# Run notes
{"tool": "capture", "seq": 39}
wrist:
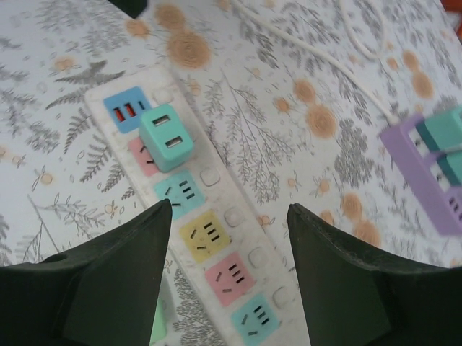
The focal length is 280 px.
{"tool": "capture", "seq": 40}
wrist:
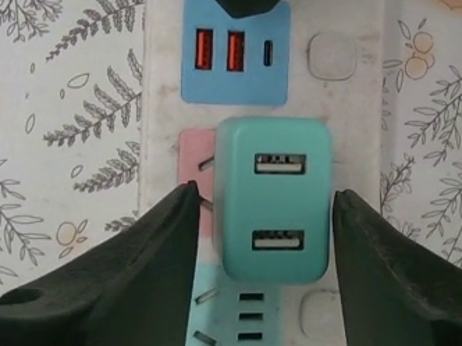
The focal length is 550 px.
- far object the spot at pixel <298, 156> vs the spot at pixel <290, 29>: The spot at pixel <290, 29>
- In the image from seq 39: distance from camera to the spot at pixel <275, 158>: 31.1 cm
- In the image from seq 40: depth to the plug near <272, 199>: 12.9 cm
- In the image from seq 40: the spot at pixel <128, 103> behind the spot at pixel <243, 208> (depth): 7.0 cm
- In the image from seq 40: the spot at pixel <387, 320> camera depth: 7.2 cm
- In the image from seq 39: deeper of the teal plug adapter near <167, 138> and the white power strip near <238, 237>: The white power strip
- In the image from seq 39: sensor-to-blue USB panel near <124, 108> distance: 24.2 cm
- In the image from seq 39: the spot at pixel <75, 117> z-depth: 25.6 cm
